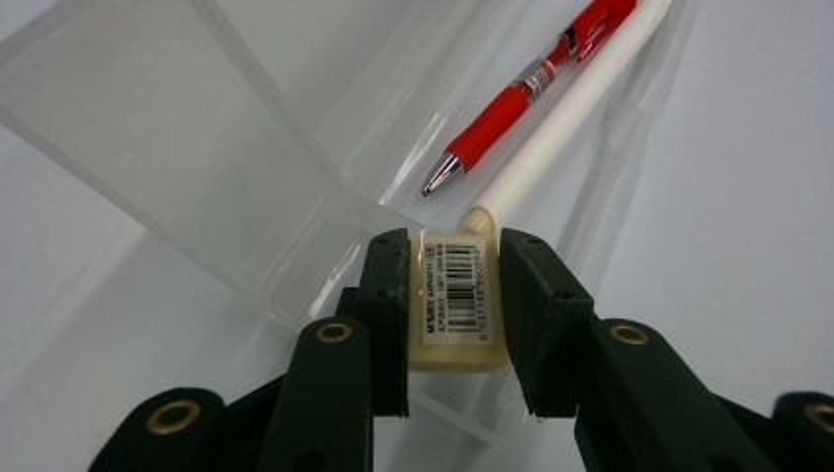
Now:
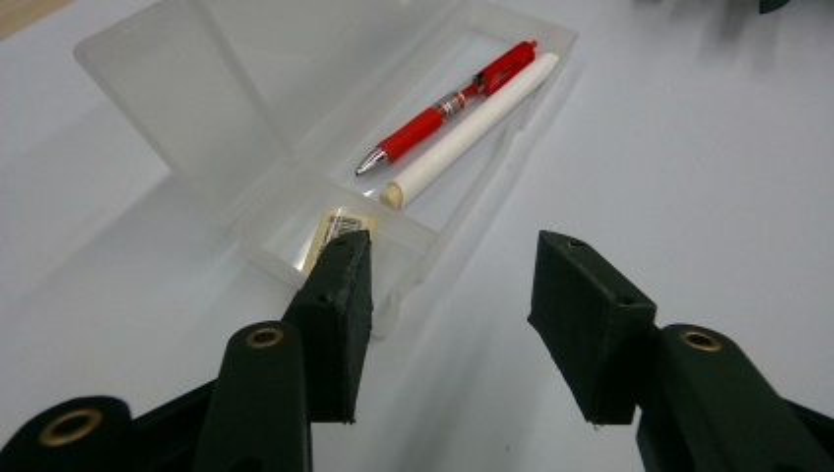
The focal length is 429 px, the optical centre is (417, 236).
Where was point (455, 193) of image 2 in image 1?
[557, 208]
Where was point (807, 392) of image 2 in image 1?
out of view
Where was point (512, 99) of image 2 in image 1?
[620, 64]
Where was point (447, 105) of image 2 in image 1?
[531, 79]
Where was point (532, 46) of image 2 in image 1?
out of view
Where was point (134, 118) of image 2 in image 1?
[98, 182]
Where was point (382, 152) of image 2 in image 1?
[456, 158]
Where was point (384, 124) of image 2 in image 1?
[446, 111]
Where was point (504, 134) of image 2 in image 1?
[610, 115]
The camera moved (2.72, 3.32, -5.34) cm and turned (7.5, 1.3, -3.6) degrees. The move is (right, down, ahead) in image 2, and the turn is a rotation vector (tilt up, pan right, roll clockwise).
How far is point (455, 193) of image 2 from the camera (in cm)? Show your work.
Match in image 1: (557, 208)
Lens distortion: small
Corrected for the turn = (557, 208) rotated by (-7.5, -1.3, 3.6) degrees = (546, 273)
Shift in x = 546 - 455 = 91 px
Pixels from centre = 546 - 417 = 129 px
Depth = (focal length * move right - pixels from centre * move ahead) / shift = (429 * 2.72 - 129 * (-5.34)) / 91 = (1166.88 - (-688.86)) / 91 = 1855.74 / 91 = 20.4 cm
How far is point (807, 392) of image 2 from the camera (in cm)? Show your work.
Match in image 1: out of view, so can't triangulate
Depth: about 15.6 cm
